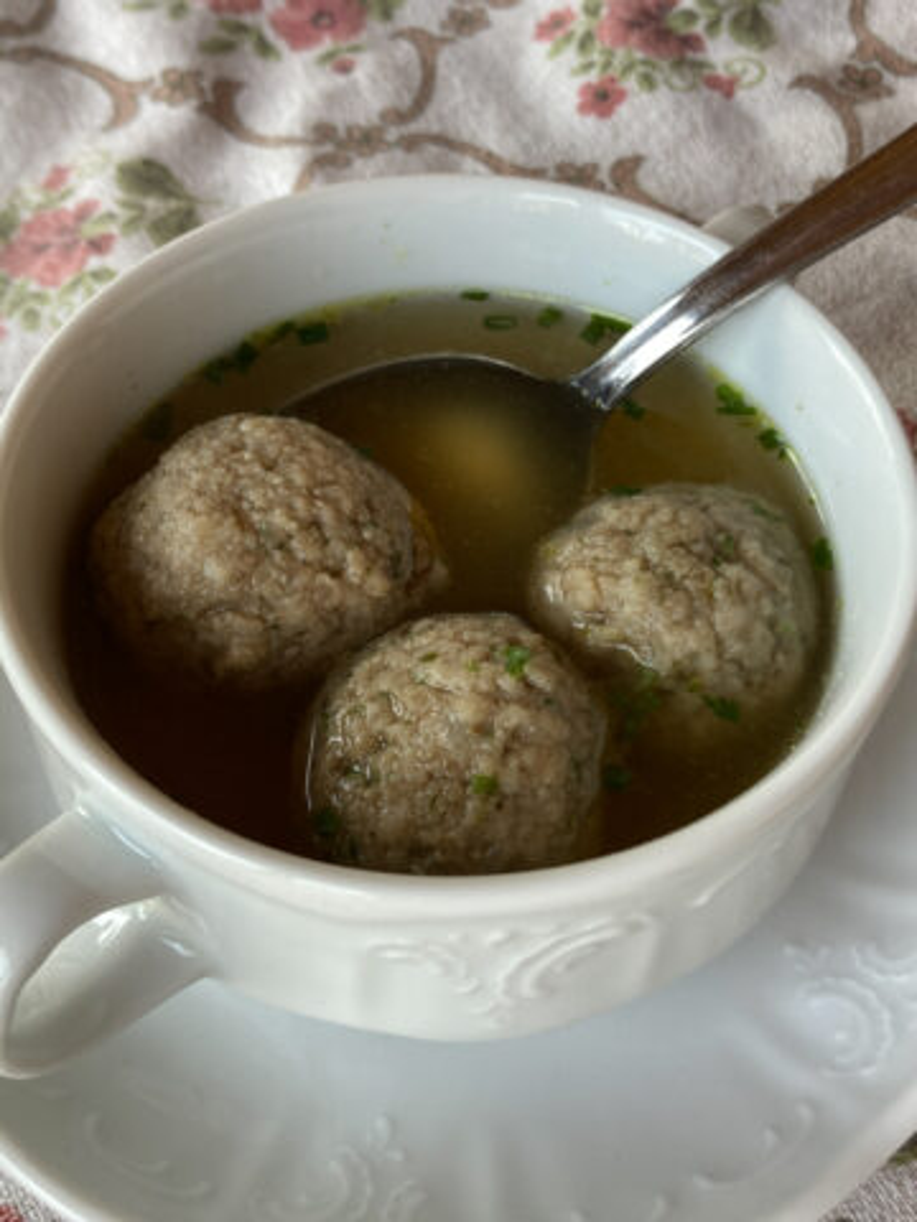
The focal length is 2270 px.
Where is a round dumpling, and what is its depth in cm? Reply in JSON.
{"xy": [258, 553], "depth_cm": 27.3}
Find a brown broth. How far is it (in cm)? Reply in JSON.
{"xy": [469, 520], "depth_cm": 30.6}
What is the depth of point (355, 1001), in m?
0.253
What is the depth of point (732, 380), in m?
0.311
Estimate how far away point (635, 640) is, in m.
0.277
